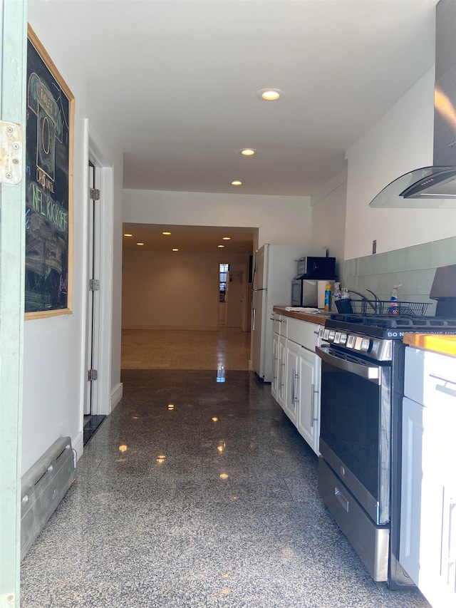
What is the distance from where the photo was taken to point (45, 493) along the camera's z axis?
6.01 feet

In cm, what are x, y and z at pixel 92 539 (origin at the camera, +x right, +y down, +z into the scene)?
(-54, 95, 176)

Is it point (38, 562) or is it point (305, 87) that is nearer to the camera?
point (38, 562)

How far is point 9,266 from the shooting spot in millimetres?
778

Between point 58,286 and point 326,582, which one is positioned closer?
point 326,582

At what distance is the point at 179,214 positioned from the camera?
5.86 metres

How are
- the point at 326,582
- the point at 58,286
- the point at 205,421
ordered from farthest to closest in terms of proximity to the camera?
the point at 205,421 → the point at 58,286 → the point at 326,582

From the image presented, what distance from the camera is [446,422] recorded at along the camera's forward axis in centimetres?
120

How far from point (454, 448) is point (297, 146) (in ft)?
10.8

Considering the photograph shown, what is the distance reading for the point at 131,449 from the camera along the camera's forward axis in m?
2.81

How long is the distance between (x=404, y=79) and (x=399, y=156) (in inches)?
17.7

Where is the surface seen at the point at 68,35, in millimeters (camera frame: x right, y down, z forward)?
(-832, -1399, 2275)

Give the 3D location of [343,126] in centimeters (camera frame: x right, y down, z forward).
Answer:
(91, -139, 341)

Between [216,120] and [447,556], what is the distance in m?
3.12

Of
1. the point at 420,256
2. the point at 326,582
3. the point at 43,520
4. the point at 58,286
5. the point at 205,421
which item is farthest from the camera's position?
the point at 205,421

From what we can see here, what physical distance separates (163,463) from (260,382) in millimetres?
2729

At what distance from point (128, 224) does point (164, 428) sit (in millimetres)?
3483

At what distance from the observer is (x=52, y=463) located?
198cm

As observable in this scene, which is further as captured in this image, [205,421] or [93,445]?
[205,421]

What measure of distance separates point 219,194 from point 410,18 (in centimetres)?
395

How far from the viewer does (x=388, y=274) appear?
2977 mm

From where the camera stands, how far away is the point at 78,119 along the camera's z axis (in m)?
2.54

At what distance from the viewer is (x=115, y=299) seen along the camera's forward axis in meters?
3.95
